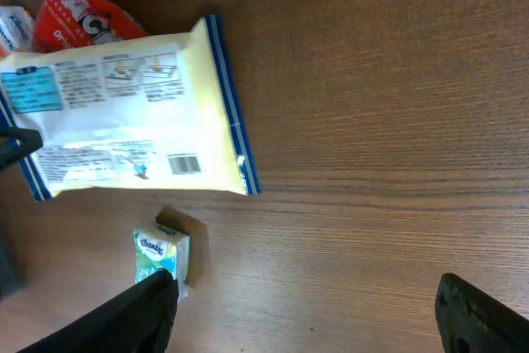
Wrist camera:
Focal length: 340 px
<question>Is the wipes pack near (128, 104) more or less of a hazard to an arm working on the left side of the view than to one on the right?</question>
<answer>more</answer>
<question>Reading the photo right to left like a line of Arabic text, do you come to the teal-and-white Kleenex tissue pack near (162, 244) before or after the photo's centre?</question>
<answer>after</answer>
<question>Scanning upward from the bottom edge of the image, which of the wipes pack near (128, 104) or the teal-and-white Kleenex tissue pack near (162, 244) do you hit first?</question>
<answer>the teal-and-white Kleenex tissue pack</answer>
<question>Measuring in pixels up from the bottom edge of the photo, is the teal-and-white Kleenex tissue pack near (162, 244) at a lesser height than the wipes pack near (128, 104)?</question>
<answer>yes</answer>
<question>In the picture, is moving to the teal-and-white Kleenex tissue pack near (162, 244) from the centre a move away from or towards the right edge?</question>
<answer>away from</answer>
